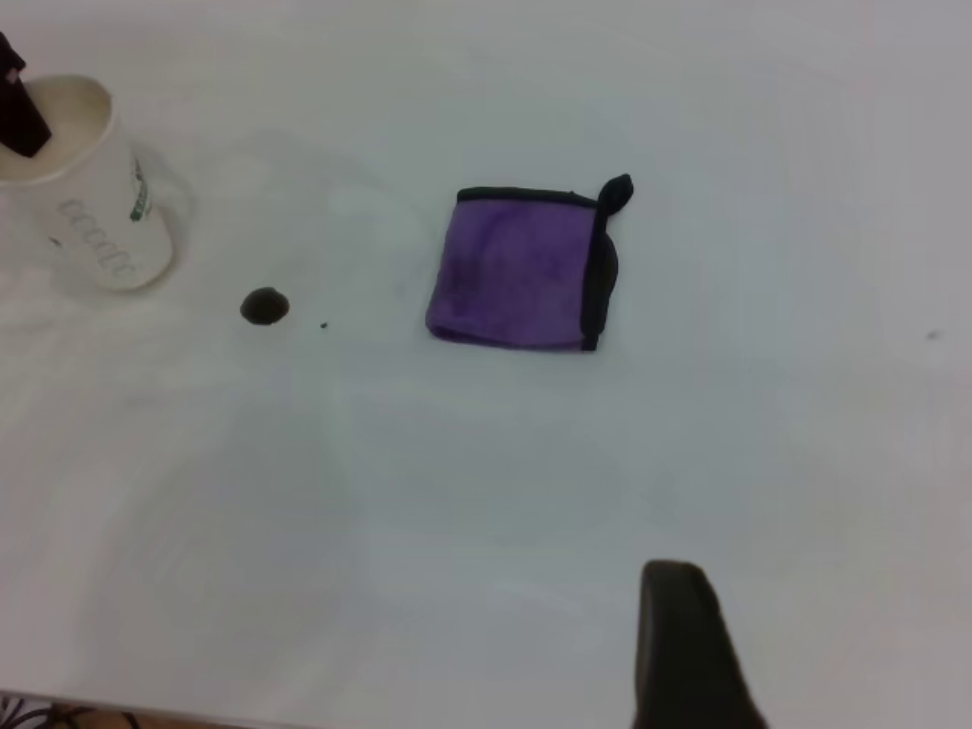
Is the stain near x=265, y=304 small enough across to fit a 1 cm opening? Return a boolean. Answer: false
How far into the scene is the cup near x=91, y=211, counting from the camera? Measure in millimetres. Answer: 538 mm
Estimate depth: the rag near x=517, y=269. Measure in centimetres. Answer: 59.5 cm
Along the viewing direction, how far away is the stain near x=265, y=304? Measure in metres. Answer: 0.605 m
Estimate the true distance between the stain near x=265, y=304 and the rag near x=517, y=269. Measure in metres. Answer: 0.166 m
